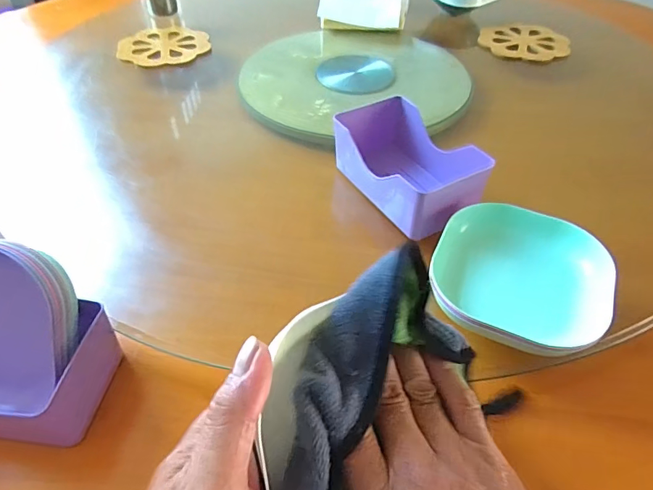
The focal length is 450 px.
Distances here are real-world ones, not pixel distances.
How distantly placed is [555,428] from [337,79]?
518 millimetres

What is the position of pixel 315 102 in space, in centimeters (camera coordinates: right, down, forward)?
(-1.5, -19.2, 61.3)

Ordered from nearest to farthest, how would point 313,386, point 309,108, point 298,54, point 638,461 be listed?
1. point 313,386
2. point 638,461
3. point 309,108
4. point 298,54

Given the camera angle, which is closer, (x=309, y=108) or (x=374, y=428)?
(x=374, y=428)

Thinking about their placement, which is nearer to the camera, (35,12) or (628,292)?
(628,292)

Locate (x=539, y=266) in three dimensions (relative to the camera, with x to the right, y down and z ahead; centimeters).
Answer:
(17.6, 1.8, 37.4)

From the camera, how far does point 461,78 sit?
2.123 feet

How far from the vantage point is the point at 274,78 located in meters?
0.658

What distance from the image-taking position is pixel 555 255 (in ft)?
1.235

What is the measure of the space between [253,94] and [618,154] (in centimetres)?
46.8

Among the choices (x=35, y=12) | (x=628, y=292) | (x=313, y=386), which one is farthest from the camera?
(x=35, y=12)

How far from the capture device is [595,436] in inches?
13.41

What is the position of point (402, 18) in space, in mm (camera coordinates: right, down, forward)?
(123, -368, 737)

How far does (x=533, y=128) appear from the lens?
60.2cm

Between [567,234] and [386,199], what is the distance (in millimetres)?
158

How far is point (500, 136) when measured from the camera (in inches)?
24.15

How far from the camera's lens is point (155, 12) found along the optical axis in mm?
795

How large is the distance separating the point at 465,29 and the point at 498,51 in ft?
0.469

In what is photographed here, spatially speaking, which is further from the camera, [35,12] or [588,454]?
[35,12]

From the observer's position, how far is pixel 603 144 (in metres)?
0.552

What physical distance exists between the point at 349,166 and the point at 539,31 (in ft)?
1.680

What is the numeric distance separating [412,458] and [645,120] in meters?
0.529

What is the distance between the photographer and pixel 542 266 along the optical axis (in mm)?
373
